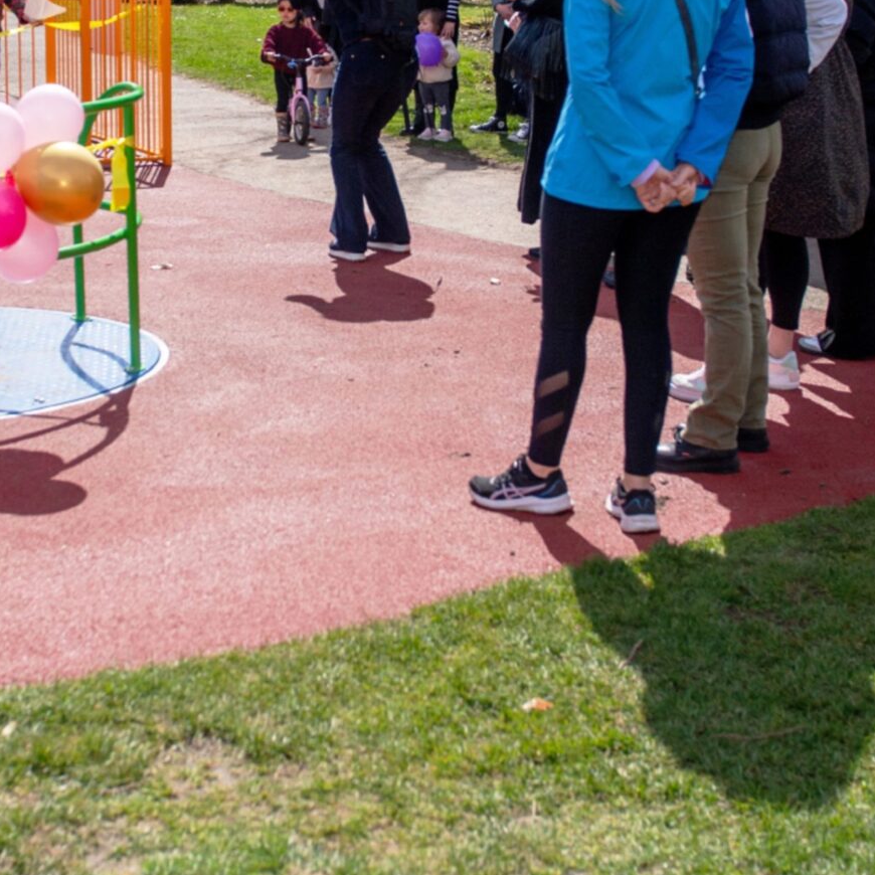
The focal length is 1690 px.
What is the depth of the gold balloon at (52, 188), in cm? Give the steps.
Endpoints: (11, 178), (105, 178)
Actual size ≈ 32.1 cm
Size in pixels = 105 - 11 = 94 px
Distance = focal length × actual size / size in pixels = 1690 × 32.1 / 94 = 577.1 cm
